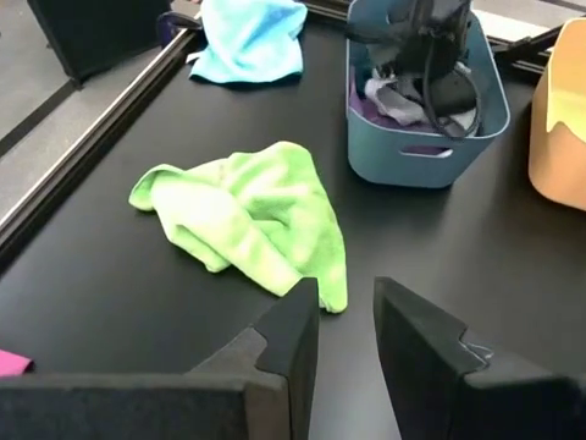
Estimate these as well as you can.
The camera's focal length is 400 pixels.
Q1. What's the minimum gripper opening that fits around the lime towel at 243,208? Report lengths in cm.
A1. 25.0

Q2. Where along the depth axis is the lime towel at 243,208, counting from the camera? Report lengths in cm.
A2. 45.8

